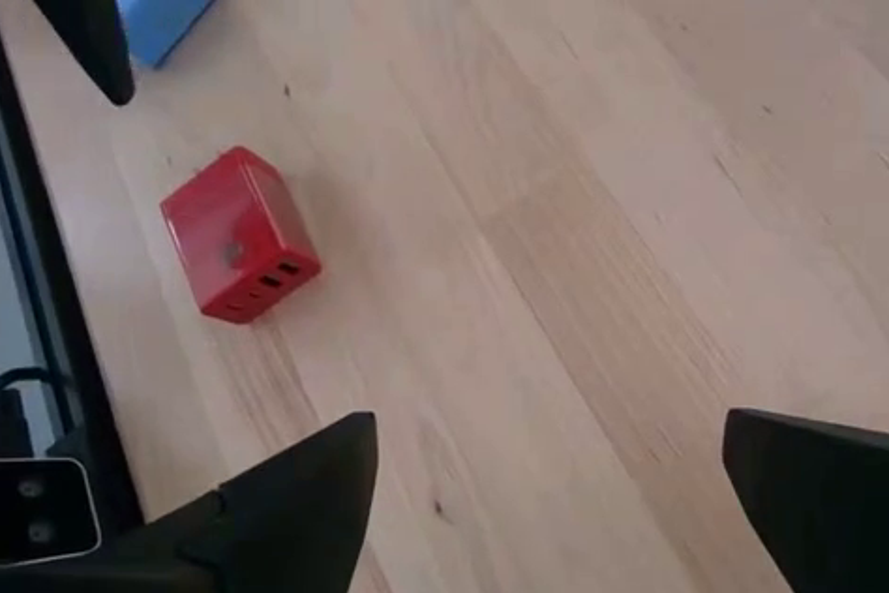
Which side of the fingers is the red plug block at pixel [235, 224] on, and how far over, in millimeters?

My estimate is 115 millimeters to the left.

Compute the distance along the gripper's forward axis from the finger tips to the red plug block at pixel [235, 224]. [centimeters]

14.2 centimeters from the fingertips.

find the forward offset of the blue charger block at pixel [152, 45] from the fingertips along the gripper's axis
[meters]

About 0.236 meters, forward only.

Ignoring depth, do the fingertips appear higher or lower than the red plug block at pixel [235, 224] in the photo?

The fingertips are lower in the photo.

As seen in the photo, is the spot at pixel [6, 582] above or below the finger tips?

In the photo, the spot at pixel [6, 582] is below the finger tips.

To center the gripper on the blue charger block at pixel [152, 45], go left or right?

Confirmed: left.

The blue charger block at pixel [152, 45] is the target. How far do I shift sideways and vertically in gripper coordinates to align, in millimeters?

It's 185 millimeters to the left and 85 millimeters up.

